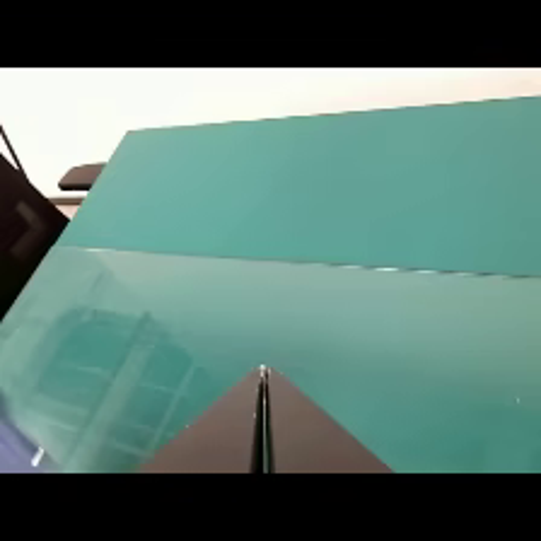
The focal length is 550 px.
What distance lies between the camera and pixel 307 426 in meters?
0.123

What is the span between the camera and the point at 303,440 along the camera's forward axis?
0.379 ft

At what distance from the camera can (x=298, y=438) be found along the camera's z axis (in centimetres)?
11.7

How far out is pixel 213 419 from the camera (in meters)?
0.130

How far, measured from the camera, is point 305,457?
109 millimetres

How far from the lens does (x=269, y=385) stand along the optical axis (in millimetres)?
154

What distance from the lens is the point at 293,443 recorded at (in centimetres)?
11.6

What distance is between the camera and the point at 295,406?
0.135 m

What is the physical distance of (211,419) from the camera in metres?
0.130
